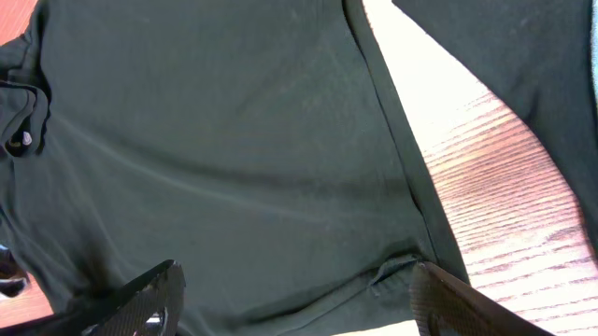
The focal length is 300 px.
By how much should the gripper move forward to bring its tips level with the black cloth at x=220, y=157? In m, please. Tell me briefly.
Approximately 0.185 meters.
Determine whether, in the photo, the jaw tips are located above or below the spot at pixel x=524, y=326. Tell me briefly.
In the photo, the jaw tips are above the spot at pixel x=524, y=326.
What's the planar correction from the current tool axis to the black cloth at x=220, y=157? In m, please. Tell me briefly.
Move the gripper 0.071 meters left and 0.037 meters down.
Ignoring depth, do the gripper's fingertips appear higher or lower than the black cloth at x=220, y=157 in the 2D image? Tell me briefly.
In the 2D image, the gripper's fingertips appear lower than the black cloth at x=220, y=157.
